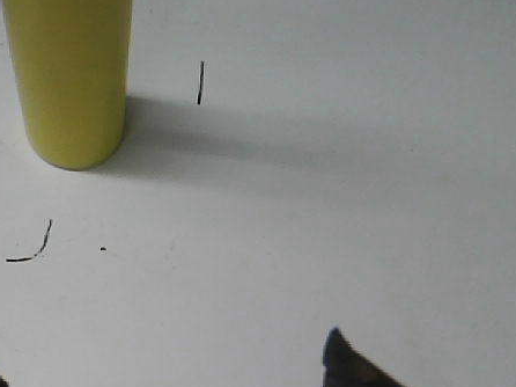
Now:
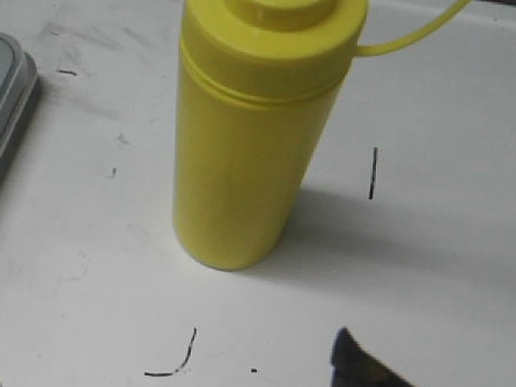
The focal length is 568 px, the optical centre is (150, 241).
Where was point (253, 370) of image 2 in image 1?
[103, 248]
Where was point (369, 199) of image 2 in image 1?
[197, 104]
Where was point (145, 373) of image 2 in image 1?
[6, 260]
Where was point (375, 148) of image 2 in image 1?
[202, 62]
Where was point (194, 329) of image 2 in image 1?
[50, 220]
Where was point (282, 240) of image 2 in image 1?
[125, 142]
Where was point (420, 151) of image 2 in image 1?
[238, 63]
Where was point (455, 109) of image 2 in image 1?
[266, 27]
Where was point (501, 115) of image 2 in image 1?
[303, 31]
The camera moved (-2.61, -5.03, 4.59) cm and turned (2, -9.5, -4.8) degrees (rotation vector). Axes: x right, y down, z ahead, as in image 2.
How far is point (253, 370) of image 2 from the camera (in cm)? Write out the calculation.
Match in image 1: (103, 248)
Lens distortion: small
With the camera's turn undone = (103, 248) rotated by (-2, 9.5, 4.8) degrees = (196, 268)
Shift in y = 268 - 370 = -102 px
Pixels from centre = 268 - 241 = 27 px
Depth = (focal length * move down - pixels from centre * move ahead) / shift = (568 * (-5.03) - 27 * 4.59) / (-102) = (-2857.04 - 123.93) / (-102) = -2980.97 / (-102) = 29.2 cm
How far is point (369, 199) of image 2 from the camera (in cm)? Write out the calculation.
Match in image 1: (197, 104)
Lens distortion: small
With the camera's turn undone = (197, 104) rotated by (-2, 9.5, 4.8) degrees = (304, 130)
Shift in y = 130 - 199 = -69 px
Pixels from centre = 130 - 241 = -111 px
Depth = (focal length * move down - pixels from centre * move ahead) / shift = (568 * (-5.03) - (-111) * 4.59) / (-69) = (-2857.04 - (-509.49)) / (-69) = -2347.55 / (-69) = 34.0 cm
